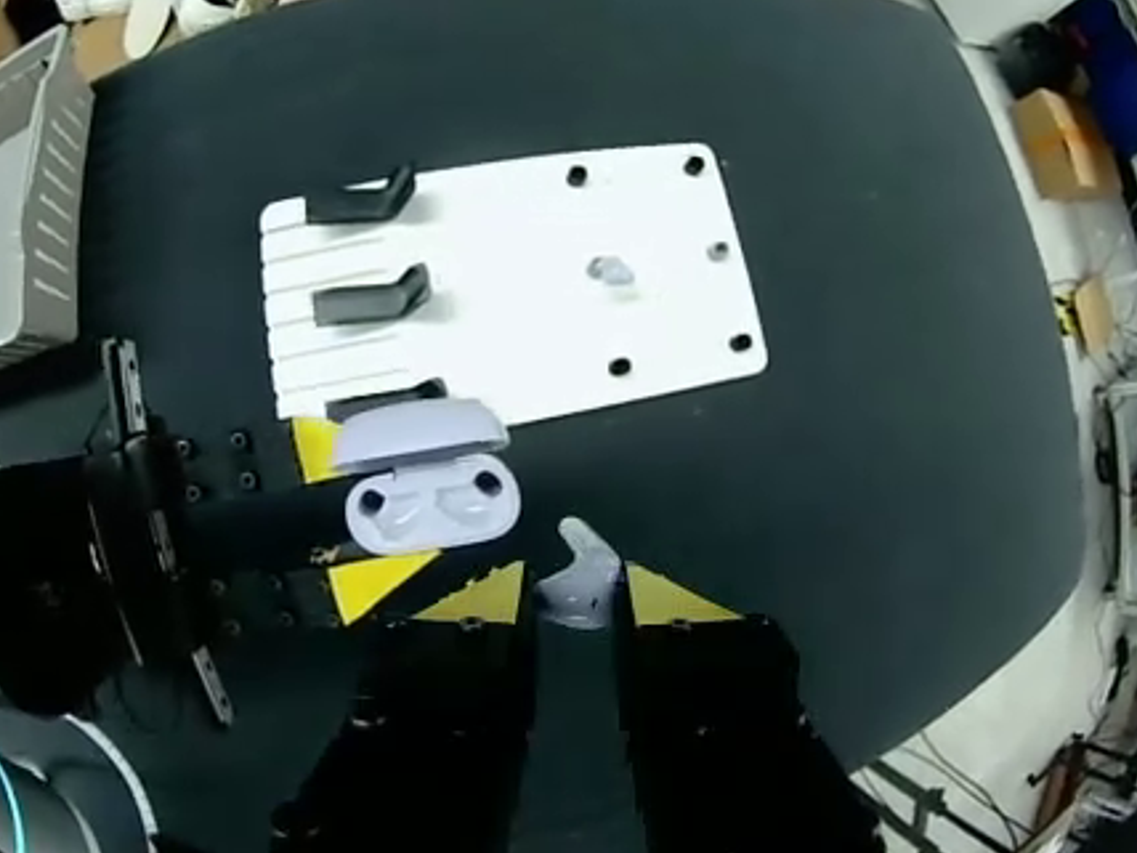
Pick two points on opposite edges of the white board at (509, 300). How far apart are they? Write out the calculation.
True span: about 15.7 cm
Edge pixels: (489, 166), (528, 421)
Apparent span = sqrt((528 - 489)^2 + (421 - 166)^2) = 258 px
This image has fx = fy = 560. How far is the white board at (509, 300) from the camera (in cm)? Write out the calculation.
Depth = focal length * true span / apparent span = 560 * 15.7 / 258 = 34.1 cm
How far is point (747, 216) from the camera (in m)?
0.37
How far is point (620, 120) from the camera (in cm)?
35.9
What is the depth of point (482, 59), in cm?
35.0
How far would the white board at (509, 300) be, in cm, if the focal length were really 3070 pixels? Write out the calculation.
Depth = focal length * true span / apparent span = 3070 * 15.7 / 258 = 186.8 cm
